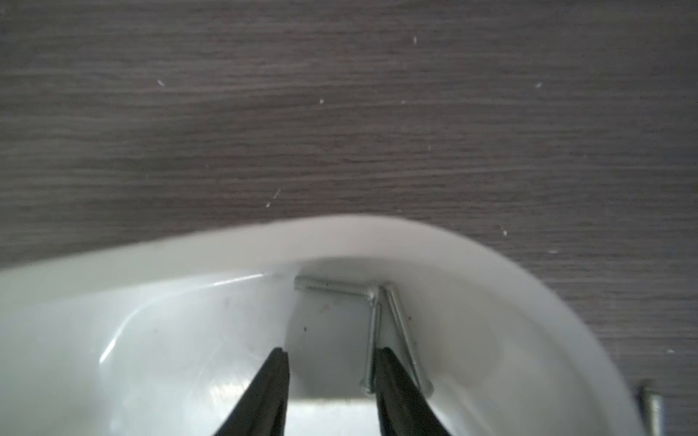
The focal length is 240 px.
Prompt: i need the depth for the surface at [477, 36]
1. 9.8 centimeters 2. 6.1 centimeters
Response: 1

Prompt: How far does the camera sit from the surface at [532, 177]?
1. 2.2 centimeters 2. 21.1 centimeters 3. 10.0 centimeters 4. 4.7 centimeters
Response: 3

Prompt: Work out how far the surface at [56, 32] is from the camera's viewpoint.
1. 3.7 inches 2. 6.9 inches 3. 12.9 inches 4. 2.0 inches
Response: 1

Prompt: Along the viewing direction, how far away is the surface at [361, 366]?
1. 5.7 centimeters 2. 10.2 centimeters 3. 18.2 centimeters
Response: 2

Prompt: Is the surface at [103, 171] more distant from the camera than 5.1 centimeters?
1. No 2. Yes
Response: 2

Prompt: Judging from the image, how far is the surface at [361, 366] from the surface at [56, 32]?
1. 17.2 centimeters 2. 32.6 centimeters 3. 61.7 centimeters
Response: 1

